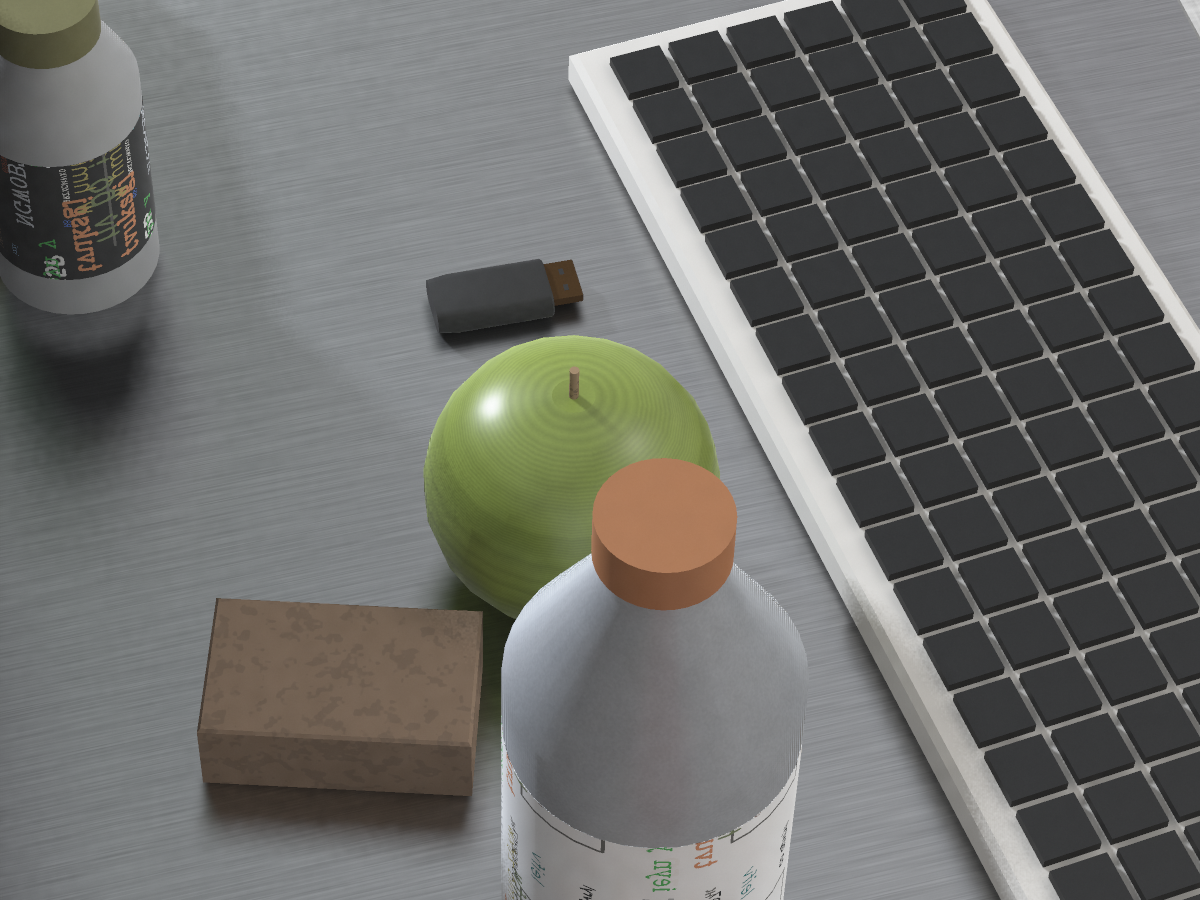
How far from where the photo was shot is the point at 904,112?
1024 millimetres

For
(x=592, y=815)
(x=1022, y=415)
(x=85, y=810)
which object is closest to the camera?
(x=592, y=815)

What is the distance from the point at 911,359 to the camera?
0.96 metres

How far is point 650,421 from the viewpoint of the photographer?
0.88 meters

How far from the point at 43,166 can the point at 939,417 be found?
25.6cm

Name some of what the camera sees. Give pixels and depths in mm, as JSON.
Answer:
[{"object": "bottle", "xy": [652, 709], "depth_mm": 725}, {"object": "plug", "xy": [501, 294], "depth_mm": 983}]

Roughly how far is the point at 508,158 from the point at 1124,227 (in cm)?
18.4

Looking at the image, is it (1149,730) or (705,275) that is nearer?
(1149,730)

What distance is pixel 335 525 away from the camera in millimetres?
940

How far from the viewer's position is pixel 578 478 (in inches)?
34.16

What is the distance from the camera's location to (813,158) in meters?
1.01

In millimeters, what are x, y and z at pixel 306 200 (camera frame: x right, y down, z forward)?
(-87, -74, 1015)

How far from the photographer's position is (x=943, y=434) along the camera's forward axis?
3.094 ft

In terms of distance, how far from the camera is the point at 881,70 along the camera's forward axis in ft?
3.39

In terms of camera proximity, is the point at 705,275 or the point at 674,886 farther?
the point at 705,275

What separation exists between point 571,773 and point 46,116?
287mm

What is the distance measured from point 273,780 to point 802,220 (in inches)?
9.23

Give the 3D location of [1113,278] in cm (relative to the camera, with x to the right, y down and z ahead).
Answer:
(14.7, -4.9, 98.3)
